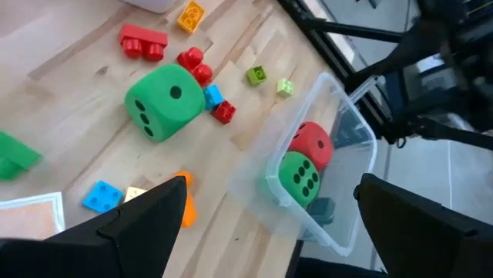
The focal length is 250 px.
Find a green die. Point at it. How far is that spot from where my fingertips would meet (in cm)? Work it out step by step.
Where the fingertips would meet: pixel (271, 185), depth ≈ 11.0 cm
Green die: pixel (165, 99), depth ≈ 31.1 cm
Forward = object depth - fingertip depth = 31.1 - 11.0 = 20.1 cm
Right of the fingertips ≈ -11.4 cm
Down from the fingertips ≈ -7.1 cm
Distance = √(forward² + right² + down²) = √(20.1² + (-11.4)² + (-7.1)²) = 24.2 cm
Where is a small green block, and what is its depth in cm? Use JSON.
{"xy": [285, 84], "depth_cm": 55.9}
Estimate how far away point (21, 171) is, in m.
0.266
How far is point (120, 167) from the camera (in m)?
0.333
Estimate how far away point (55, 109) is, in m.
0.304
